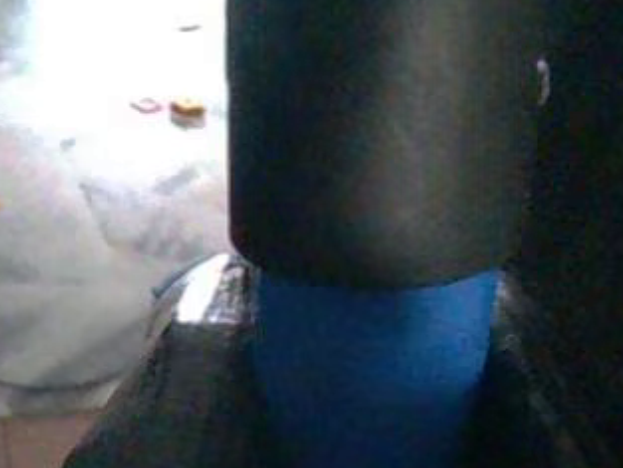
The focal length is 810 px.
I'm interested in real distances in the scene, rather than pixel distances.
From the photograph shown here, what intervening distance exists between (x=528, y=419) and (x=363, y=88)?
0.03 meters

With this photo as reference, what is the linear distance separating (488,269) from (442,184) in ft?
0.03

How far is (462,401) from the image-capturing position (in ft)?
0.23

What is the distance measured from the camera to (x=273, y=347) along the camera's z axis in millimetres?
69

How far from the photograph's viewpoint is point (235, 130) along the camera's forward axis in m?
0.07

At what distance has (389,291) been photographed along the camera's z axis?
6.3 centimetres

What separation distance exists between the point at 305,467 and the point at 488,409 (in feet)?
0.05

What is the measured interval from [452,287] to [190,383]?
0.074 ft

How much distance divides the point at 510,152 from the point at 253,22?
22 mm

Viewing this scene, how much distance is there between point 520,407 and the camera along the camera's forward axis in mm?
66

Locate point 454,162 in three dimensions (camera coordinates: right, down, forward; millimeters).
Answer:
(11, -5, 61)

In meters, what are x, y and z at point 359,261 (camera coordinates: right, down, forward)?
(0.004, 0.002, 0.062)

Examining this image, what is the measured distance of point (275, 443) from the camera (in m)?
0.07

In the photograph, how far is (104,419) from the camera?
2.71 inches

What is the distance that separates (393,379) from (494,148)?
20 millimetres

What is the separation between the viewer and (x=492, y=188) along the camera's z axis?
64 millimetres

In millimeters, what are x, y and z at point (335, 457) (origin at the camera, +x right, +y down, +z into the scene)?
(2, 19, 70)

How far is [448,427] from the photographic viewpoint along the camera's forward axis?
7.1 cm
